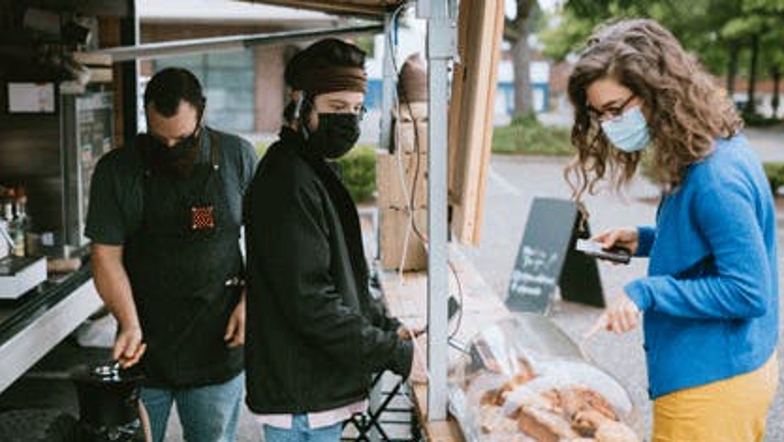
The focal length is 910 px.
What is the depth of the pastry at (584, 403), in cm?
240.4
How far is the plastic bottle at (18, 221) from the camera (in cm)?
454.3
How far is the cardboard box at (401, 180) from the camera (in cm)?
484.4
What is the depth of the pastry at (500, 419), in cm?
236.9
